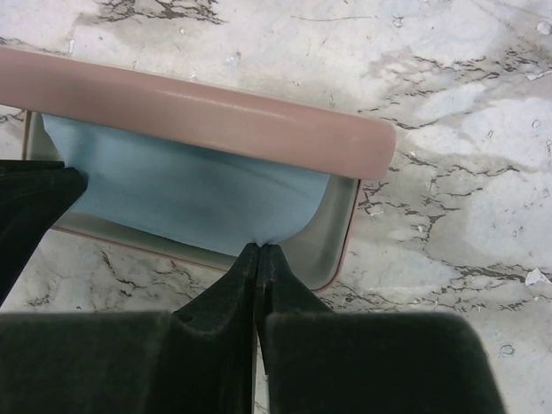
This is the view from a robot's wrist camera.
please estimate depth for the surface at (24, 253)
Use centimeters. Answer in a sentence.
The surface at (24, 253) lies at roughly 14.4 centimeters from the camera.
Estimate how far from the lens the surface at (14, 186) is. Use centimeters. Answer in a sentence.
The estimated depth of the surface at (14, 186) from the camera is 12.9 centimeters.
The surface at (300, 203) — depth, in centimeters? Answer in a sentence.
The surface at (300, 203) sits 15.1 centimeters from the camera.
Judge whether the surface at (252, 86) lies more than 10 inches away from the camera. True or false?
False.
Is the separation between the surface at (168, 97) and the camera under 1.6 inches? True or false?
False.
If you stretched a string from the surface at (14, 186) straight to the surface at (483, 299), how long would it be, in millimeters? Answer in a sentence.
The estimated distance from the surface at (483, 299) to the surface at (14, 186) is 204 millimeters.
